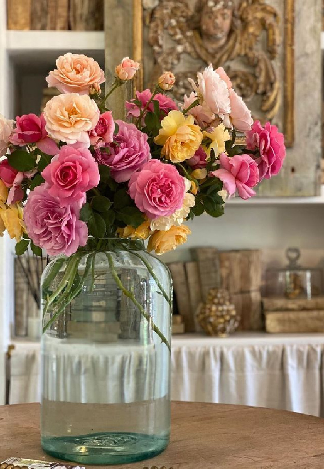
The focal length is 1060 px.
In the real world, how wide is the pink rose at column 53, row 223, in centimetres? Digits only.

10.4

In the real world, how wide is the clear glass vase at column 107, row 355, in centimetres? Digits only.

19.9

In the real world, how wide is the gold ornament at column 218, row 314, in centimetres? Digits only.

11.5

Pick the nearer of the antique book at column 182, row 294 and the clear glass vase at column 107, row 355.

clear glass vase

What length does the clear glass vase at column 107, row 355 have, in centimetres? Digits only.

34.3

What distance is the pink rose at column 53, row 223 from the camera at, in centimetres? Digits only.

152.3

